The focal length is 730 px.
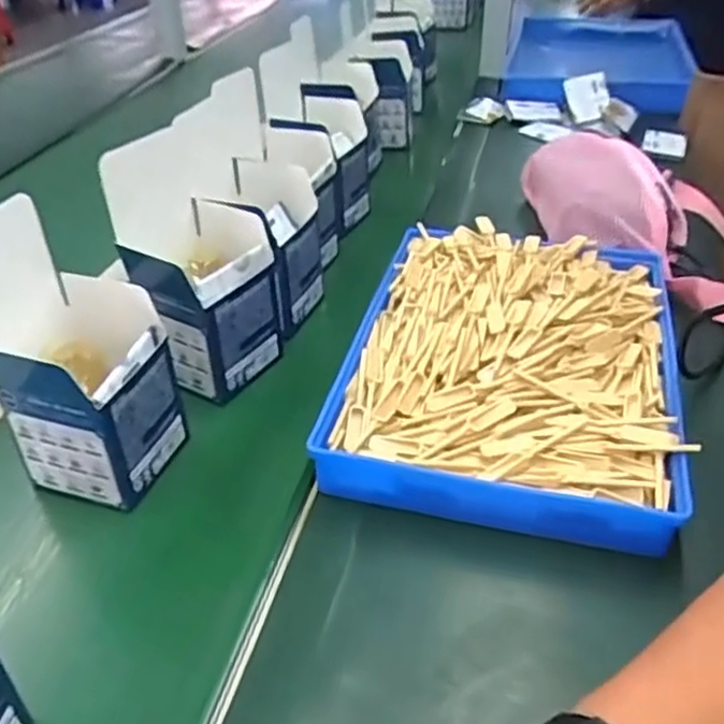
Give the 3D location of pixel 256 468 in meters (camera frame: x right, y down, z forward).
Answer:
(-0.095, 0.096, 0.656)

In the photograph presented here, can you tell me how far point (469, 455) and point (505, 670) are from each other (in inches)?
5.45

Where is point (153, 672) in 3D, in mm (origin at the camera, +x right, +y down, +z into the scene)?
(-165, 246, 578)

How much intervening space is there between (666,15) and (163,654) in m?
1.314

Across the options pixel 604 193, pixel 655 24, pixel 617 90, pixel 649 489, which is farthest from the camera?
pixel 655 24

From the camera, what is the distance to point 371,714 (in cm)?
37.2

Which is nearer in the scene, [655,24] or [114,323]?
[114,323]

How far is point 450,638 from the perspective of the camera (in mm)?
407

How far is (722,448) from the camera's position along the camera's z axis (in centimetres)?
59.2

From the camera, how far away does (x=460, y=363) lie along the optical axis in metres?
0.538

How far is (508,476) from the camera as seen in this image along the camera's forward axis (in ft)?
1.500

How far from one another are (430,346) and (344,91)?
0.403m

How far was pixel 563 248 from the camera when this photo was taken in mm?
645

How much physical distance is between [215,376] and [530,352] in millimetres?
237

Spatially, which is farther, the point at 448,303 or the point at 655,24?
the point at 655,24

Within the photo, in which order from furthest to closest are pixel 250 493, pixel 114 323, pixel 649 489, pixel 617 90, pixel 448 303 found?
pixel 617 90, pixel 250 493, pixel 448 303, pixel 114 323, pixel 649 489

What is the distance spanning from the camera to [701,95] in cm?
90.1

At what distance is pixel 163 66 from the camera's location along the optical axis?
52.62 inches

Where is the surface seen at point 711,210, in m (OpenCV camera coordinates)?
(0.385, -0.167, 0.805)

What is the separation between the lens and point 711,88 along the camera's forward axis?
2.960 feet

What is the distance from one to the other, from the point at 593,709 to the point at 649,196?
1.801 feet

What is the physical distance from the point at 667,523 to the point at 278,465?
1.164 ft
